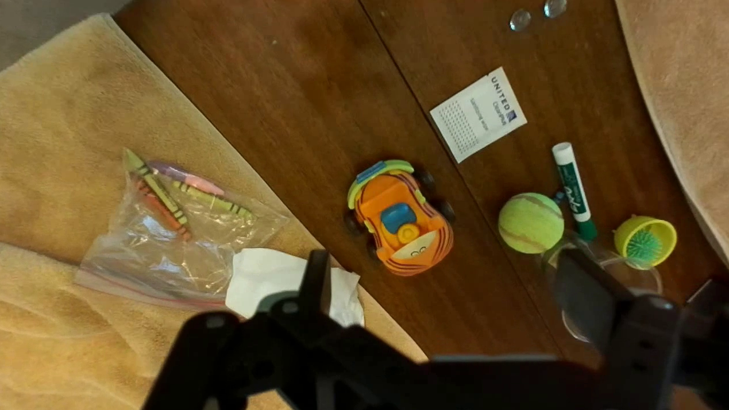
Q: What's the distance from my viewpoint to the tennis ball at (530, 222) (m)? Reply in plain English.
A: The camera is separated from the tennis ball at (530, 222) by 0.415 metres.
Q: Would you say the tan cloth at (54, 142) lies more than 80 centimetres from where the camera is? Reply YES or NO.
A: NO
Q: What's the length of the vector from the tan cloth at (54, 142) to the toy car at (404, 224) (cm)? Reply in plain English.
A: In the real scene, the tan cloth at (54, 142) and the toy car at (404, 224) are separated by 33.5 centimetres, point to point.
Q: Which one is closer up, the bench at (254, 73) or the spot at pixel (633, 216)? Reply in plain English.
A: Weighing the bench at (254, 73) against the spot at pixel (633, 216) for camera distance, the nearer is the bench at (254, 73).
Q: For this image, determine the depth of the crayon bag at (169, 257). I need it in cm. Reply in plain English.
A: Along the camera's viewing axis, the crayon bag at (169, 257) is 41.5 centimetres out.
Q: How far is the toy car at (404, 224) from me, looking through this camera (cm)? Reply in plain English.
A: The z-distance from the camera to the toy car at (404, 224) is 40.7 centimetres.
